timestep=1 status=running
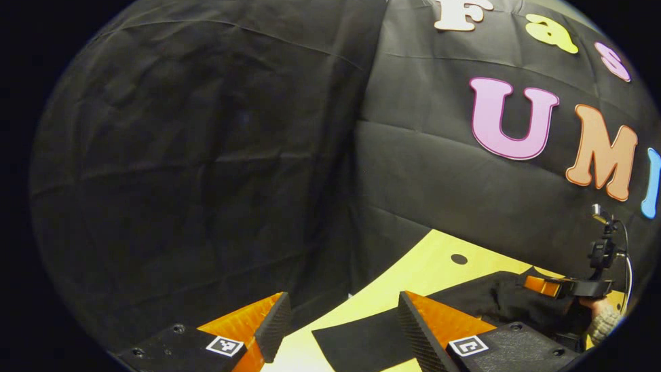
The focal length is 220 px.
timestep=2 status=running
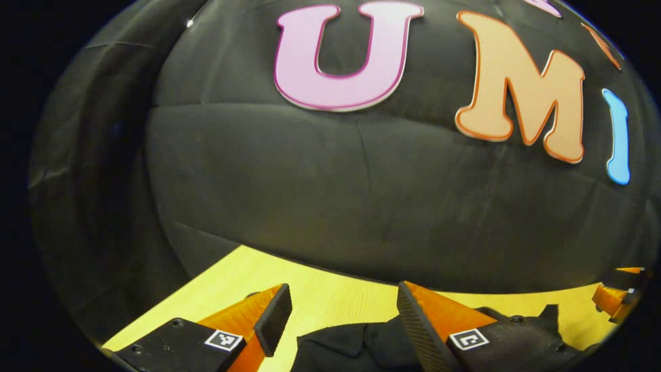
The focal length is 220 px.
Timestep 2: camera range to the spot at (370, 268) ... 40.1 cm
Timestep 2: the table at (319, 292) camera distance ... 32.4 cm
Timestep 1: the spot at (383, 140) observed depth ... 76.7 cm
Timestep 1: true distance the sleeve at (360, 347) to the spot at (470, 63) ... 93.3 cm
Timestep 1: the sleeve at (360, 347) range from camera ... 23.1 cm
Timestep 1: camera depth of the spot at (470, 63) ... 51.7 cm
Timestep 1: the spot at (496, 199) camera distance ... 53.7 cm
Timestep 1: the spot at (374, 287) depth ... 37.4 cm
